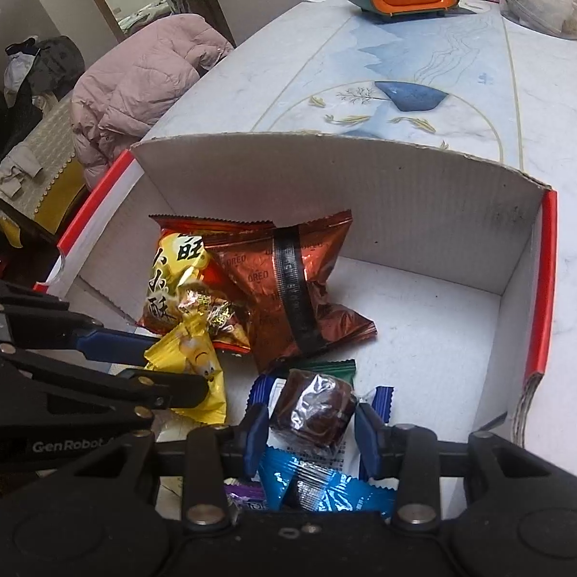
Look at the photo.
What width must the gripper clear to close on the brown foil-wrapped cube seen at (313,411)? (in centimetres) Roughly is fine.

approximately 3 centimetres

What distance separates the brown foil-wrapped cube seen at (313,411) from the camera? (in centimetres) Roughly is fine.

approximately 14 centimetres

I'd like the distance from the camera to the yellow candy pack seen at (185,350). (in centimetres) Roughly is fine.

approximately 17 centimetres

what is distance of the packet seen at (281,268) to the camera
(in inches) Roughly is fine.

approximately 7 inches

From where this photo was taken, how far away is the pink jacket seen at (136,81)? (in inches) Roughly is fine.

approximately 29 inches

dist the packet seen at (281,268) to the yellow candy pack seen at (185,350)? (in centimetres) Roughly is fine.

approximately 7 centimetres

